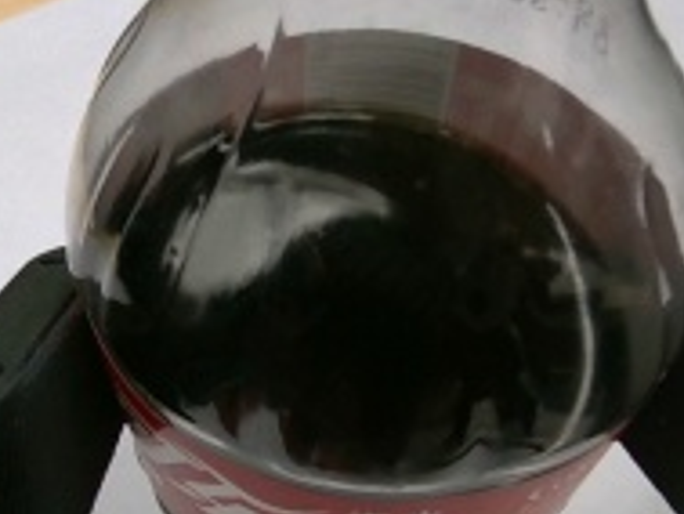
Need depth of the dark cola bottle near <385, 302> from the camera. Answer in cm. Approximately 6.7 centimetres.
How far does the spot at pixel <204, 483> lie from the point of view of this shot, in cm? Its depth is about 7.8 centimetres.
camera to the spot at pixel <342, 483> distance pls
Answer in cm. Roughly 6.9 centimetres.
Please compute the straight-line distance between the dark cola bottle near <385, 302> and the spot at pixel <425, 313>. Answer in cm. I get 0.4 centimetres.
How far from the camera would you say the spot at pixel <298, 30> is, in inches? 2.6 inches or so.
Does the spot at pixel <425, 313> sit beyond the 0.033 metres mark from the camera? Yes.
